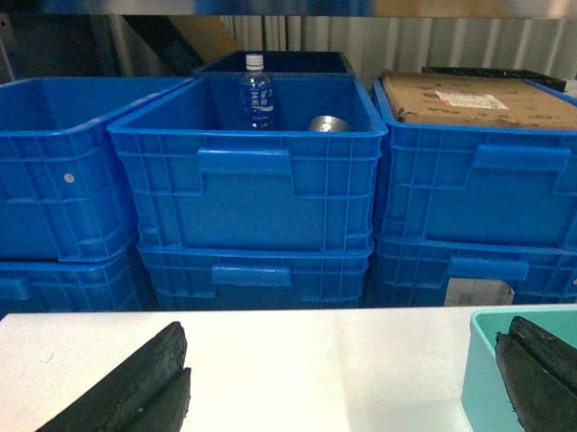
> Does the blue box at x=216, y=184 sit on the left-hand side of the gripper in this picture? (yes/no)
Yes.
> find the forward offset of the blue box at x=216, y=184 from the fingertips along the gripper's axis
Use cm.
It's 35.2 cm.
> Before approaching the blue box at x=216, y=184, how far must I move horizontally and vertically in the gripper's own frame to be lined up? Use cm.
Move the gripper 12.1 cm to the left and 10.6 cm down.
